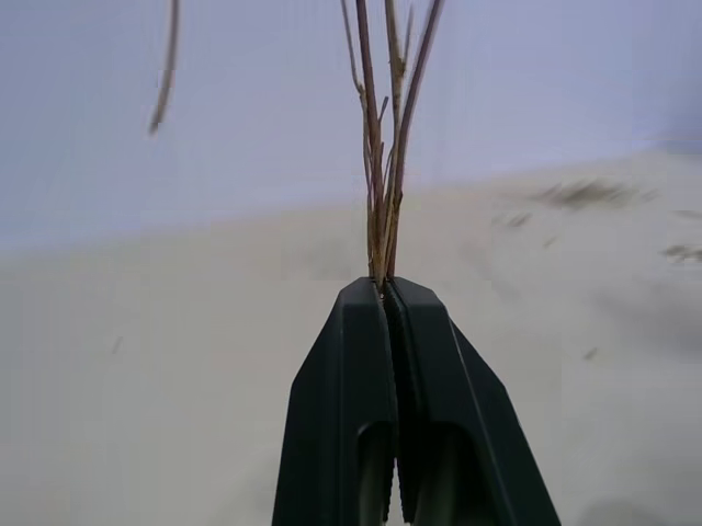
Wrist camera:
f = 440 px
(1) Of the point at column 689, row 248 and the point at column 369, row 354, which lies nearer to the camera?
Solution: The point at column 369, row 354.
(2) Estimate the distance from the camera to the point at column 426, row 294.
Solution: 8.4 cm.
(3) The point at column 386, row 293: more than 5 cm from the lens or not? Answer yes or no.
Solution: Yes.
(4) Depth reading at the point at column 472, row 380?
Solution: 6.6 cm.
